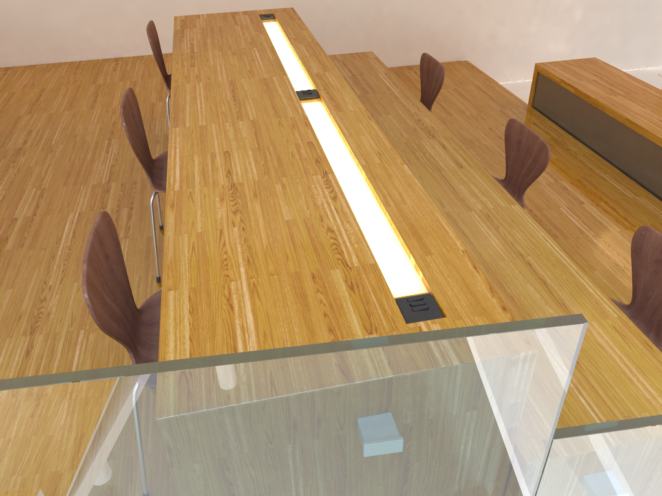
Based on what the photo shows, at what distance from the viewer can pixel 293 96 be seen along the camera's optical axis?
7.82 ft

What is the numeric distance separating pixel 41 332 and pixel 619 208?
10.00ft

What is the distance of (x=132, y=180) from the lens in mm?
3103

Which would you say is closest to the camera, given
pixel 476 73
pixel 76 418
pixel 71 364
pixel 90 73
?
pixel 76 418

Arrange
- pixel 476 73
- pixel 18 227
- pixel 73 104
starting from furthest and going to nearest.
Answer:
pixel 476 73 → pixel 73 104 → pixel 18 227

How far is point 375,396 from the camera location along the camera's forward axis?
1.02 metres

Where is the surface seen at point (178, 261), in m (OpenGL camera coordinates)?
(-0.38, -0.03, -1.44)

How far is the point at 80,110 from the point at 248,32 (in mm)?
1489

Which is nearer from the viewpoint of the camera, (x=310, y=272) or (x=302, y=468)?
(x=302, y=468)

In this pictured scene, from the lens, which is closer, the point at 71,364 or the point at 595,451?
the point at 595,451

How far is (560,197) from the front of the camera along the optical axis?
3451 mm

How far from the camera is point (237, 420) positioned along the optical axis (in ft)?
3.29

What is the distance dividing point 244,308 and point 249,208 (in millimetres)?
437

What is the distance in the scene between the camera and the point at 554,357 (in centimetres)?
102

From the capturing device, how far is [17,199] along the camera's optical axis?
2959mm

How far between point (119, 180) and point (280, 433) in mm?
2427

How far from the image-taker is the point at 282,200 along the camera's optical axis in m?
1.68

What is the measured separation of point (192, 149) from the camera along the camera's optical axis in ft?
6.51

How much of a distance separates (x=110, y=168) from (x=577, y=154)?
3009 mm

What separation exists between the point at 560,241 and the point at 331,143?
1631 mm

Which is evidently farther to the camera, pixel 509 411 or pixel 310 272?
pixel 310 272

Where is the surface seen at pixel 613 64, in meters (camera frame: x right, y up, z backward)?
(2.99, 1.94, -6.07)

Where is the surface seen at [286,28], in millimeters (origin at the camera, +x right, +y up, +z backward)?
(-259, 1268, -3302)
